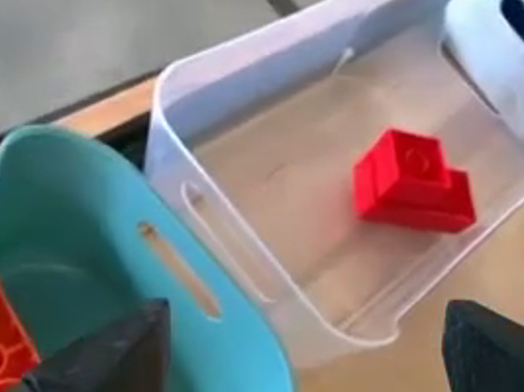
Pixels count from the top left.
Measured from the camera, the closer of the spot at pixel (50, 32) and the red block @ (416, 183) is the red block @ (416, 183).
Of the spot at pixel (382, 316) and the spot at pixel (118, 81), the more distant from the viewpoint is the spot at pixel (118, 81).
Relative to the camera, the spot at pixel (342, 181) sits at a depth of 35.9 cm.
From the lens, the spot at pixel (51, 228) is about 26.2 cm away.
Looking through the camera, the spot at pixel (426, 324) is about 33.4 cm away.
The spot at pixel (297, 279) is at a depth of 32.0 cm.
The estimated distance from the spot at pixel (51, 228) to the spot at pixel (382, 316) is 16.9 cm.
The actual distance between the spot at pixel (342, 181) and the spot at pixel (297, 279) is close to 6.9 cm.
